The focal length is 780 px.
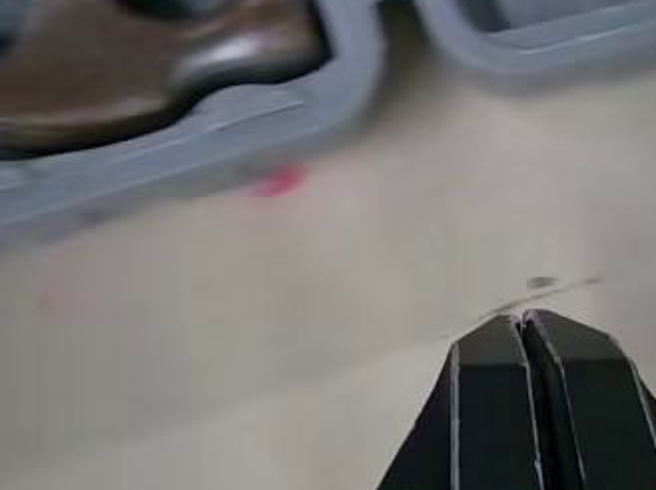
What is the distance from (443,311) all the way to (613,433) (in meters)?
0.071

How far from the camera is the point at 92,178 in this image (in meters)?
0.132

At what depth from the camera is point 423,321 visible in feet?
0.444

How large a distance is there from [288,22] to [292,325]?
51 mm

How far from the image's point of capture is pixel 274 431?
5.24 inches

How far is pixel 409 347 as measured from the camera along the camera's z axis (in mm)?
134

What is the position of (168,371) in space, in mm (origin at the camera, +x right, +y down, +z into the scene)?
(-27, 22, 137)

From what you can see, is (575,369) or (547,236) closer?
(575,369)

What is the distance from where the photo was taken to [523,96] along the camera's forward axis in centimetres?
14.2

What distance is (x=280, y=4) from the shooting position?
0.439 feet

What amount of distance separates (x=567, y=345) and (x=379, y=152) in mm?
72

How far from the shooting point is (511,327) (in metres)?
0.091

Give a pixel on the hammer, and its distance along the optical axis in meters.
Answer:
(108, 42), 0.135 meters

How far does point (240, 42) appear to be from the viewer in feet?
0.437

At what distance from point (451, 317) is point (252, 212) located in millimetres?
40

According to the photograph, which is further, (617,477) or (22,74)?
(22,74)

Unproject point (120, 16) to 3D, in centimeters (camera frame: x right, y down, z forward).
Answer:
(-3.3, -3.7, 13.6)

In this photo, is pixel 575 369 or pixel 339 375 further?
pixel 339 375
